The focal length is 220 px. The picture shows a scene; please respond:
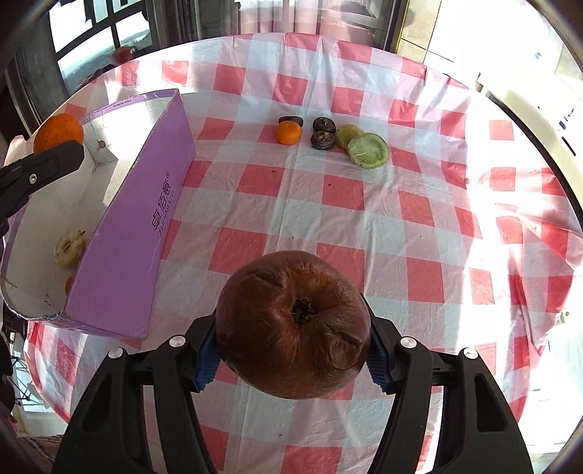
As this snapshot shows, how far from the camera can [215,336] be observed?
0.271 ft

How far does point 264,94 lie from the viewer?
336 mm

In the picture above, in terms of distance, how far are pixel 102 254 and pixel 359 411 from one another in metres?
0.27

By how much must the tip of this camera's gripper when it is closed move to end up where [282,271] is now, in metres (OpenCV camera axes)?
(-0.005, -0.027, -0.053)

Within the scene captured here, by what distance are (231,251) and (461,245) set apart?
0.32m

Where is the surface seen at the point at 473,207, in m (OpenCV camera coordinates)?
(0.326, -0.062, 0.305)

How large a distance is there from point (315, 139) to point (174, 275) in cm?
27.3

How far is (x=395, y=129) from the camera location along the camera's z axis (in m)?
0.36

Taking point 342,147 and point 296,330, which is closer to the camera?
point 296,330

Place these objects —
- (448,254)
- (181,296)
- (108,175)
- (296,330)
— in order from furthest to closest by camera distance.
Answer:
(108,175) → (448,254) → (181,296) → (296,330)

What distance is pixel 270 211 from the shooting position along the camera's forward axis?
27.1 centimetres

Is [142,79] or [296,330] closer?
[296,330]

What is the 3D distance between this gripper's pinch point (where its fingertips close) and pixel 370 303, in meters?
0.13

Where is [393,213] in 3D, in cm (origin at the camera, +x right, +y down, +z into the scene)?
(13.6, -3.9, 28.1)

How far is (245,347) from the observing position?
0.222 ft

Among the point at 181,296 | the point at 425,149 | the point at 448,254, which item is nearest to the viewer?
the point at 181,296

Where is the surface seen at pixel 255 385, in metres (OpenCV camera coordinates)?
(-0.014, 0.053, 0.070)

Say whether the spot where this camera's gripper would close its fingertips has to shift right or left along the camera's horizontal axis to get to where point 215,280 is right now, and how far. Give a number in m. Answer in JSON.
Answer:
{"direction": "left", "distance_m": 0.083}

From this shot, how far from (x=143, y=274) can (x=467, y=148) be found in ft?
1.80

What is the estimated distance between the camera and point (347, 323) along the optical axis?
0.221 ft

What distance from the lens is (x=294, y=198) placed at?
0.924ft

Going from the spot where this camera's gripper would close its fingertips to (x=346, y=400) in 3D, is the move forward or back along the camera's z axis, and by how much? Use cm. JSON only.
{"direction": "forward", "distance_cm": 4.5}

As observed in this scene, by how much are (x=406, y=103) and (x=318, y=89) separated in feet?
0.55

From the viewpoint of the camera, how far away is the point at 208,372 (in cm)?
7.2

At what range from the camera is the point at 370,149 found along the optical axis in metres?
0.29

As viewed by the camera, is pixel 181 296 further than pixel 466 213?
No

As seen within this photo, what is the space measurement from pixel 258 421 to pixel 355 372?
0.17 m
